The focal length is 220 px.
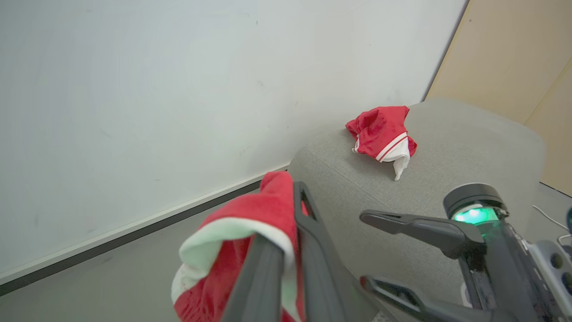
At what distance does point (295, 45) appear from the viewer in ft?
2.230

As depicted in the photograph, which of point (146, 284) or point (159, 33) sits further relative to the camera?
point (146, 284)

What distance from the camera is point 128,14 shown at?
40.8cm

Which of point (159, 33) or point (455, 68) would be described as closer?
point (159, 33)

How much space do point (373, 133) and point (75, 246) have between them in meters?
0.842

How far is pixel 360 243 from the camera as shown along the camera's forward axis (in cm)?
50.6

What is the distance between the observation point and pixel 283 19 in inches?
24.08

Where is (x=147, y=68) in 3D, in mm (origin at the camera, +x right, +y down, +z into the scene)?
(-309, -229, 475)

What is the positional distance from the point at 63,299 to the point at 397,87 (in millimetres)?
1630

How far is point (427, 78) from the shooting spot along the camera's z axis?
4.700ft

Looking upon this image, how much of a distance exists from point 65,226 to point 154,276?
25.7 cm

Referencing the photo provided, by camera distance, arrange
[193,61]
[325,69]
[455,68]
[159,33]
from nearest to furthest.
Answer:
[159,33], [193,61], [325,69], [455,68]

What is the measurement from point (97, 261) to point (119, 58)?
1.850 ft

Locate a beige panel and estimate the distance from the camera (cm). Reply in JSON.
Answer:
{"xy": [514, 67], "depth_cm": 100.8}

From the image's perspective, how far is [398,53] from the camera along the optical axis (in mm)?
1058

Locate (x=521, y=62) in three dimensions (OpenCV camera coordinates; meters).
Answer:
(1.135, -0.523, 0.980)

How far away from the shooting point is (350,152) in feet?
1.886

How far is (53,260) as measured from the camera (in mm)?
539
